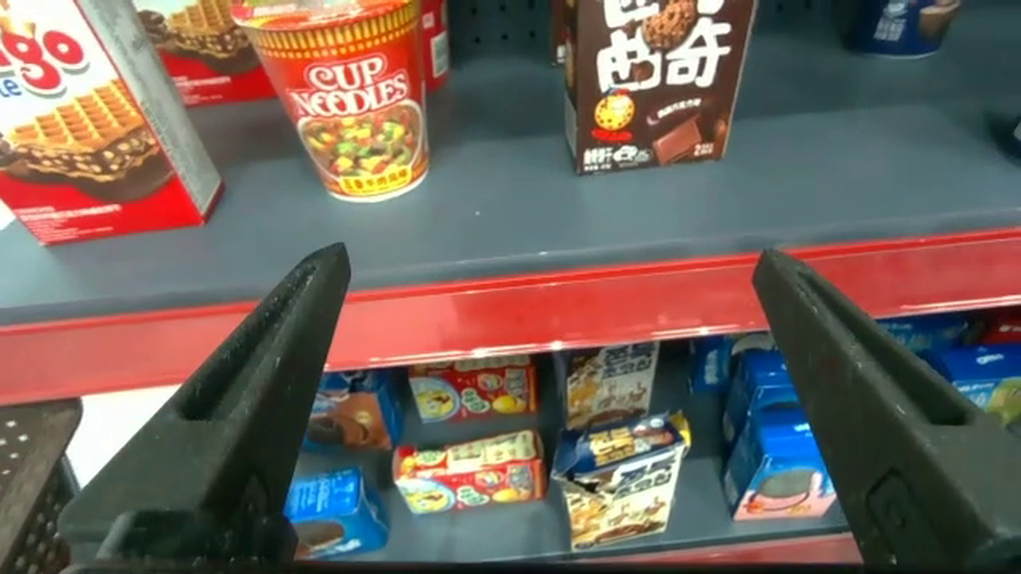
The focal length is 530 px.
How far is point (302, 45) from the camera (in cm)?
23.8
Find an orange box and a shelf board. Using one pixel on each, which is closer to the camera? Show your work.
Orange box: pixel (487, 471), depth ≈ 55.9 cm
Shelf board: pixel (527, 257), depth ≈ 26.5 cm
Depths: 26.5 < 55.9
Closer to the camera: shelf board
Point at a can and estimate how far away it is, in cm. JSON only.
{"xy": [898, 31], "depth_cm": 39.9}
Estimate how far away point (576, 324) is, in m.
0.264
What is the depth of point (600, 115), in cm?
29.1
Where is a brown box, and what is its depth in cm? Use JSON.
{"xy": [654, 62], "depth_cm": 27.5}
